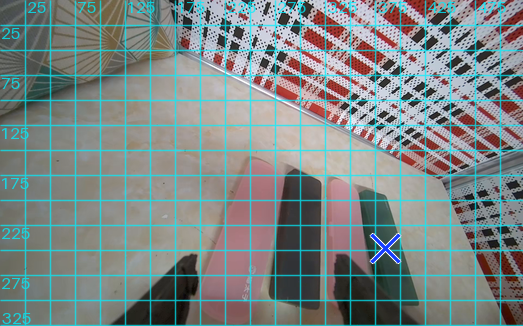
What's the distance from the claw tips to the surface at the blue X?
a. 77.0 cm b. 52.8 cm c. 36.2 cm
c
